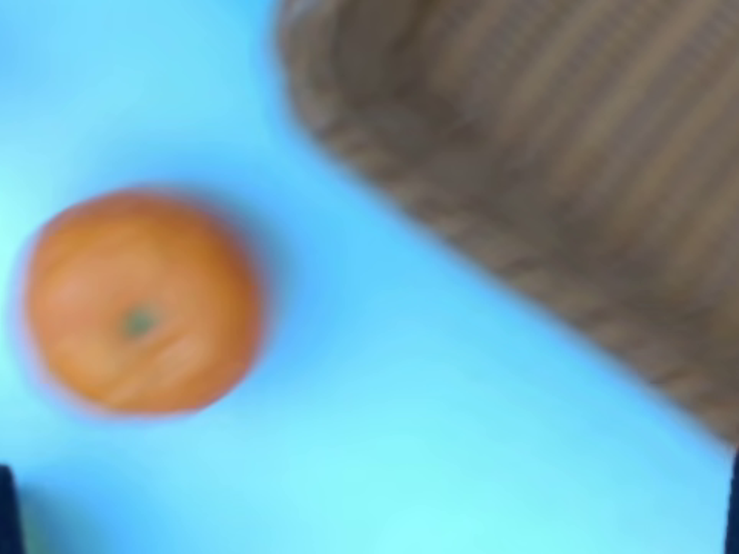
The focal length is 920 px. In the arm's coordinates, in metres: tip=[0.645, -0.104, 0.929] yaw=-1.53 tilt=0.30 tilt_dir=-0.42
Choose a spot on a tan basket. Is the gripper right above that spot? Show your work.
Tan basket: at (583, 83)
Spot straight below the gripper: (276, 285)
Offset right in the picture ~ 0.098 m
Offset up in the picture ~ 0.066 m
Picture right, in the arm's axes = (cos(yaw), sin(yaw)) = (cos(-1.53), sin(-1.53)) = (0.041, -0.999)
Picture up, in the arm's axes = (-sin(yaw), cos(yaw)) = (0.999, 0.041)
Move = offset right * picture right + offset up * picture up = 0.098 * (0.041, -0.999) + 0.066 * (0.999, 0.041) = (0.070, -0.095) m
New position = tip + move = (0.645, -0.104) + (0.070, -0.095) = (0.715, -0.199) m
Distance to move = sqrt(0.070**2 + (-0.095)**2) = 0.118 m
Lined up (within 0.02 m)? 0.118 >= 0.02, so no
